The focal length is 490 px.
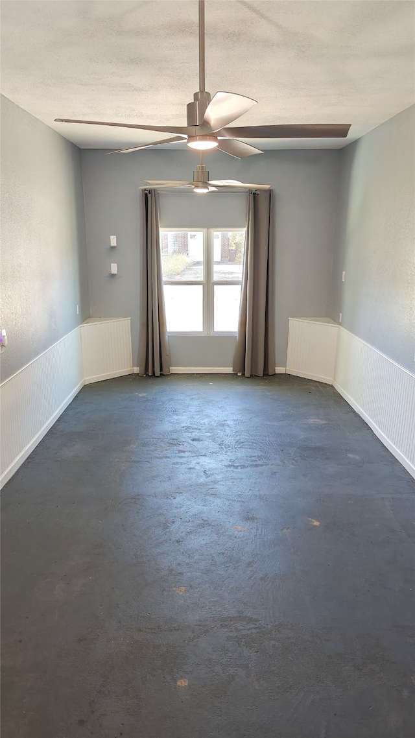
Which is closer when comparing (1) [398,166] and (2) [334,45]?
(2) [334,45]

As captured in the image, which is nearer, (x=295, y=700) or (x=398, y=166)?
(x=295, y=700)

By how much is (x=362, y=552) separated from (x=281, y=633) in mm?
854

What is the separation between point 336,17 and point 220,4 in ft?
1.92

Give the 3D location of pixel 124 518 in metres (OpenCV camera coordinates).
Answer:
(-0.56, 1.01, 3.36)

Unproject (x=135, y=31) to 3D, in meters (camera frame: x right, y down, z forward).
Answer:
(-0.37, -1.73, 2.54)

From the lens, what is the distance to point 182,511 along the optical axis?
3.43m

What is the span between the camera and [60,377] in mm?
5215

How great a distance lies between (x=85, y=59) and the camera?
2.95m

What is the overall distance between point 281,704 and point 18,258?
11.7ft

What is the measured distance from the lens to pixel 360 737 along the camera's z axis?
1.92m

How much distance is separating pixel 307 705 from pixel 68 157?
5.51 m

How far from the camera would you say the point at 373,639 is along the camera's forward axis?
2.38m

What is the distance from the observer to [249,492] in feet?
12.1

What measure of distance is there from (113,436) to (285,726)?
3.07 metres

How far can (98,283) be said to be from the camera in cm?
651

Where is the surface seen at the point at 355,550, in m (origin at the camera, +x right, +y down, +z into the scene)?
(0.91, 1.11, 3.03)

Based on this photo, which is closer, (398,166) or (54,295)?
(398,166)

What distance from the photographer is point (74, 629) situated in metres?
2.44

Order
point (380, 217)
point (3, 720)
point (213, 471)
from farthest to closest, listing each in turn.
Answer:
1. point (380, 217)
2. point (213, 471)
3. point (3, 720)

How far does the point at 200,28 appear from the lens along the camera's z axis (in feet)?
7.08

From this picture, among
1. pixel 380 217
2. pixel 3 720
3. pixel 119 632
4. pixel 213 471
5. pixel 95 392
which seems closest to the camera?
pixel 3 720

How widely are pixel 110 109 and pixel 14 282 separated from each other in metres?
1.65
